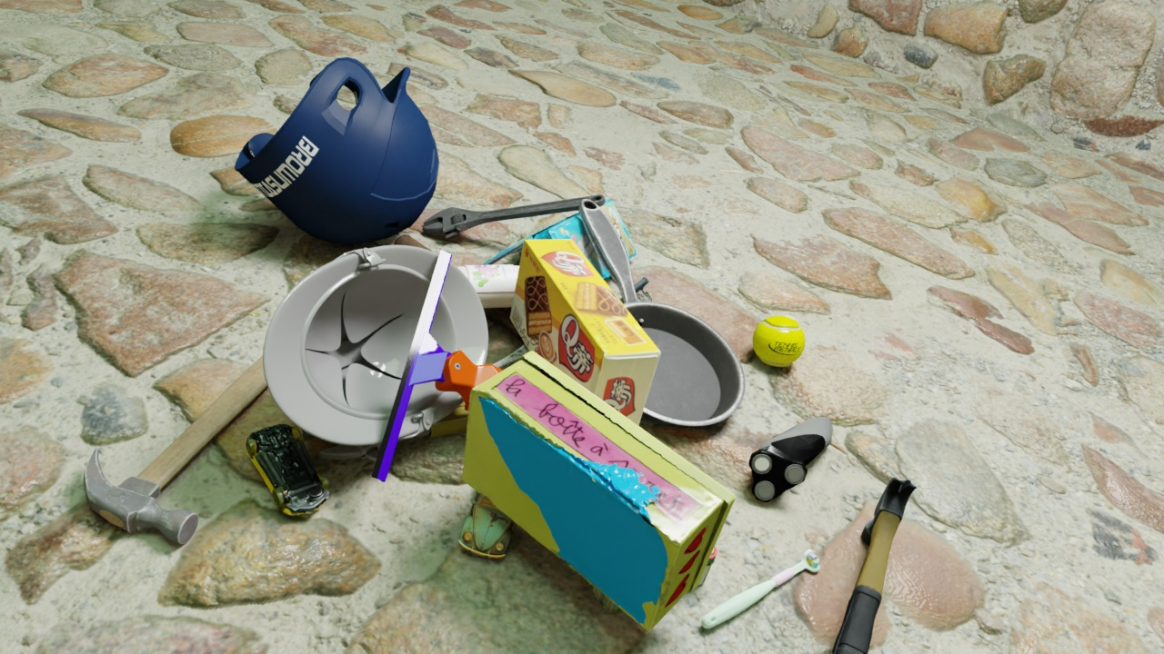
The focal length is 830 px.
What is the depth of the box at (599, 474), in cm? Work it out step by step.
Opposite edges: (473, 389), (705, 576)
True span ~ 24.7 cm
Span in pixels = sqrt((705 - 473)**2 + (576 - 389)**2) = 298 px
Distance = focal length * true span / span in pixels = 830 * 24.7 / 298 = 68.8 cm
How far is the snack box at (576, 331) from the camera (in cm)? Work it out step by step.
Opposite edges: (519, 256), (643, 409)
True span ~ 20.9 cm
Span in pixels = sqrt((643 - 519)**2 + (409 - 256)**2) = 197 px
Distance = focal length * true span / span in pixels = 830 * 20.9 / 197 = 88.1 cm
